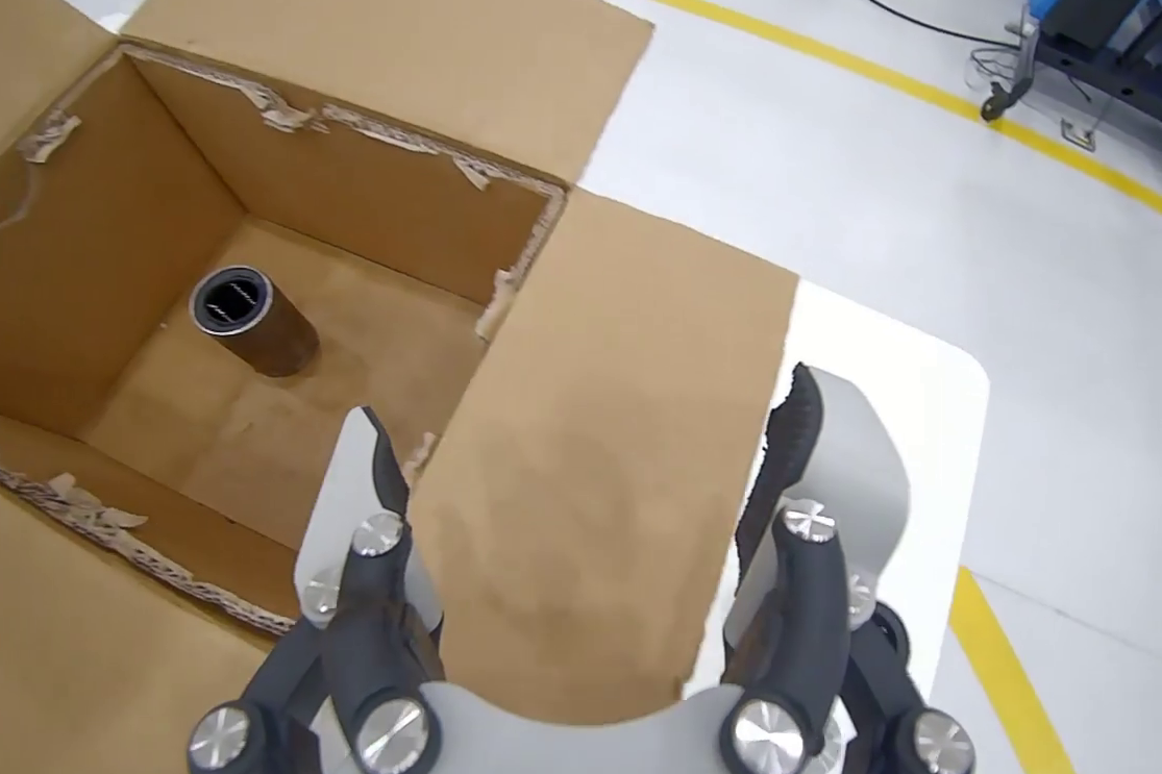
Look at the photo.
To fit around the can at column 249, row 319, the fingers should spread 4.8cm.
